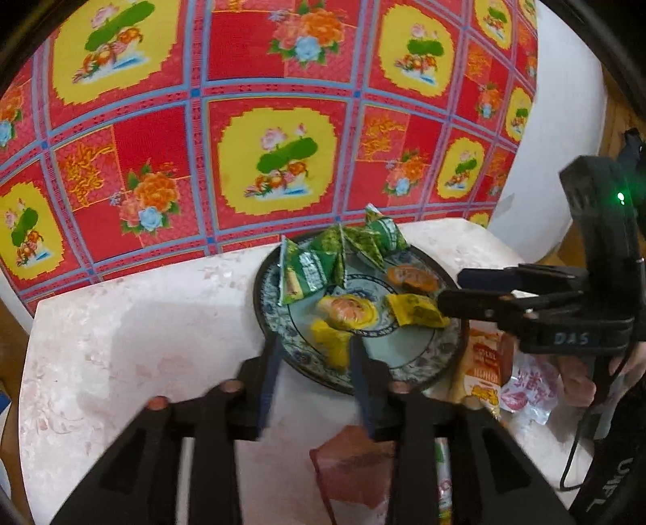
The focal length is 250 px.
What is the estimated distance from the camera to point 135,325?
6.26 inches

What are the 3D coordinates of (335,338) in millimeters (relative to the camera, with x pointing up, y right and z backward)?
(-40, 14, -153)

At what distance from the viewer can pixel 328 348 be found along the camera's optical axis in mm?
157

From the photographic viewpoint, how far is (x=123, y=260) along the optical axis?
20.2 centimetres

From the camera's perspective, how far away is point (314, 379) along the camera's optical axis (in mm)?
128

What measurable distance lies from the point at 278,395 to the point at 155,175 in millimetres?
198

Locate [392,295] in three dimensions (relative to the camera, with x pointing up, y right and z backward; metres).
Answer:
(-0.016, 0.064, -0.190)

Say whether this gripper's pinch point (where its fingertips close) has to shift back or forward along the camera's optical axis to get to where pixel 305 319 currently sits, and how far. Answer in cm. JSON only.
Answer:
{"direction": "forward", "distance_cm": 4.9}

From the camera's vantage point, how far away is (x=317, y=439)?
12.1 cm

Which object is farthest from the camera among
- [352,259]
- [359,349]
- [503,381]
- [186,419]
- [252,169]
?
[352,259]

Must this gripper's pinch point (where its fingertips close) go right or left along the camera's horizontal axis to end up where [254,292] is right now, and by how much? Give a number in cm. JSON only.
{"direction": "left", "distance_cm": 4.2}

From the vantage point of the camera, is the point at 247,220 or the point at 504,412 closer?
the point at 504,412

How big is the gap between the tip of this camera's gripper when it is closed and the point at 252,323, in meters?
0.064

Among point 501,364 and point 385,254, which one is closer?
point 501,364

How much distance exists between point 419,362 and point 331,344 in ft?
0.213

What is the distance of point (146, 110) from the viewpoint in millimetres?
127

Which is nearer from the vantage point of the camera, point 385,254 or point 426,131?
point 385,254

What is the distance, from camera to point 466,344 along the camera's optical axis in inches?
6.08

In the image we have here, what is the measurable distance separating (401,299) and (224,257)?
164mm

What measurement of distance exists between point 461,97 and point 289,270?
0.316 m

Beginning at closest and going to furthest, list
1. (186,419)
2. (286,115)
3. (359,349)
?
(186,419), (359,349), (286,115)

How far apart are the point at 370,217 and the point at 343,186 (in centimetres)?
5.9

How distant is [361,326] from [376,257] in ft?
0.237

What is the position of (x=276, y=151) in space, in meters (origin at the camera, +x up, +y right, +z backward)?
(0.113, -0.033, -0.205)

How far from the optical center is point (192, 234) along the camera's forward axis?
0.732 feet

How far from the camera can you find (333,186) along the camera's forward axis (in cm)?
25.5

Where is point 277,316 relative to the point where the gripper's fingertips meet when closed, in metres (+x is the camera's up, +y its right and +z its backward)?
(0.006, -0.025, -0.042)
